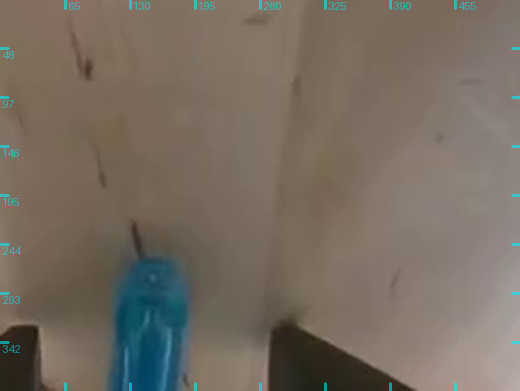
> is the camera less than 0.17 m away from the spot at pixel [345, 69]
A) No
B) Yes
B
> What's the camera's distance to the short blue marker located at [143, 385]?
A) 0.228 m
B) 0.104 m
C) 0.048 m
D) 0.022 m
B
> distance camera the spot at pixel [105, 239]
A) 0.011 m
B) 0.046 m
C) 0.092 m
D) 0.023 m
C
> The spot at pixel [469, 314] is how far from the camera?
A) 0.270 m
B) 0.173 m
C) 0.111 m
C
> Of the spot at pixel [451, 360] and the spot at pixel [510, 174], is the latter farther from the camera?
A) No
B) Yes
A
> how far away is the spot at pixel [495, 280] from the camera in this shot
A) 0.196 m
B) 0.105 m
B
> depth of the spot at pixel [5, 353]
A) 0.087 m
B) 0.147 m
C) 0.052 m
A
